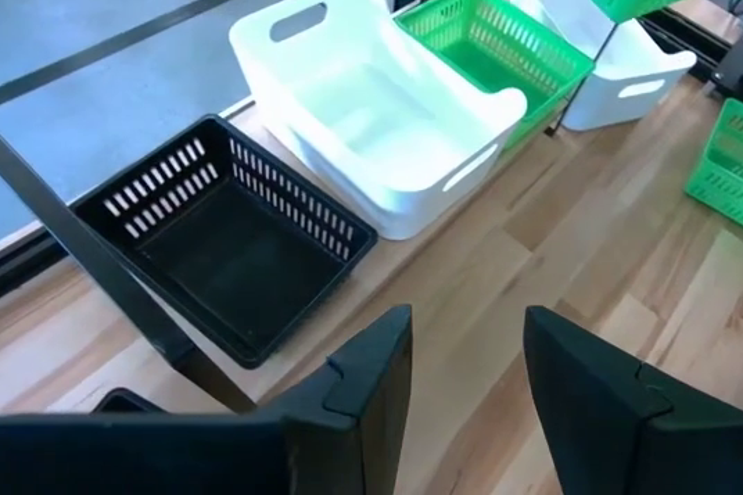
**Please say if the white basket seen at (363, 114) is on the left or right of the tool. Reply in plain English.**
In the photo, the white basket seen at (363, 114) is found to the left of the gripper.

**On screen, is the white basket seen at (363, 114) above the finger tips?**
Yes.

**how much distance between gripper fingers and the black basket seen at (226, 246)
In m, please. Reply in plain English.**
The straight-line distance between the gripper tips and the black basket seen at (226, 246) is 0.286 m.

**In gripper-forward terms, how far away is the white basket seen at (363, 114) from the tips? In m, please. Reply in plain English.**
Only counting the approach direction, the white basket seen at (363, 114) is forward of the fingertip plane by 0.331 m.

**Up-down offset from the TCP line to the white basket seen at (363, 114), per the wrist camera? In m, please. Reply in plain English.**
The up/down offset of the white basket seen at (363, 114) from the tool axis, in the gripper's frame, is 0.032 m up.

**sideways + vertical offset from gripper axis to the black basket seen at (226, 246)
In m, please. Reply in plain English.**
To center the black basket seen at (226, 246) on the tool axis, the gripper moves 0.170 m left and 0.058 m down.

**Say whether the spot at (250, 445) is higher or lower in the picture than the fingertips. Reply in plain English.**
The spot at (250, 445) is lower in the picture.

